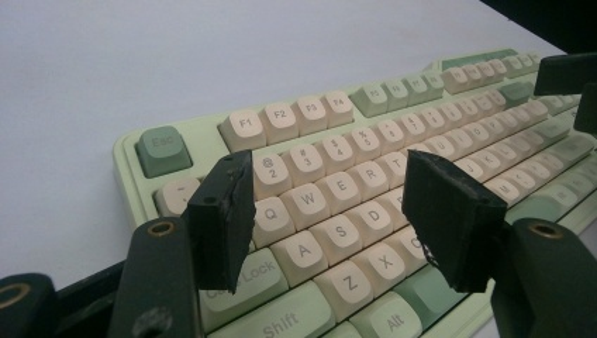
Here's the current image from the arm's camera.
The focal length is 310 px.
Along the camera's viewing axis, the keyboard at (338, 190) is 138 mm out.
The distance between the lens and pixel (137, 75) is 207 mm.
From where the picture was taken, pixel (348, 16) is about 344 mm away.
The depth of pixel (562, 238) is 60 mm.
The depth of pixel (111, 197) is 148 mm.
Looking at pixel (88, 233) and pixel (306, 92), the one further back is pixel (306, 92).
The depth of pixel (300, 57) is 266 mm.
